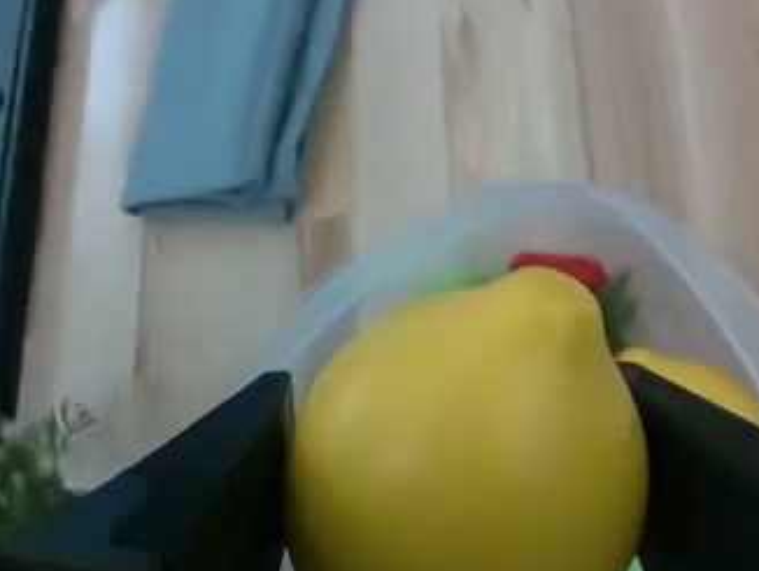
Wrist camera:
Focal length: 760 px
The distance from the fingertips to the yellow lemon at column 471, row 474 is 3.2 cm.
